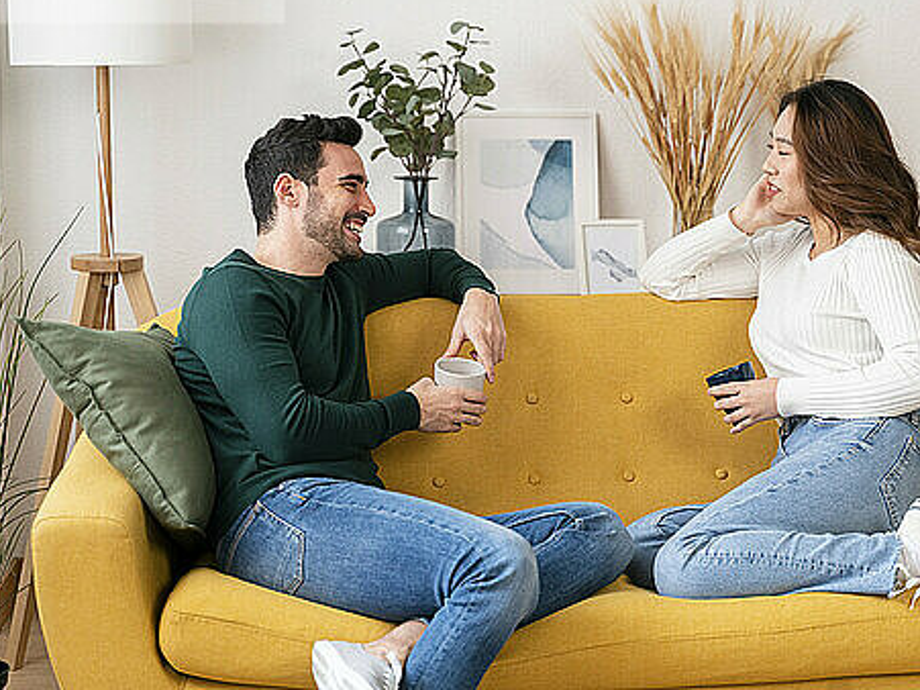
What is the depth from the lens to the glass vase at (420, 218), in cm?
350.4
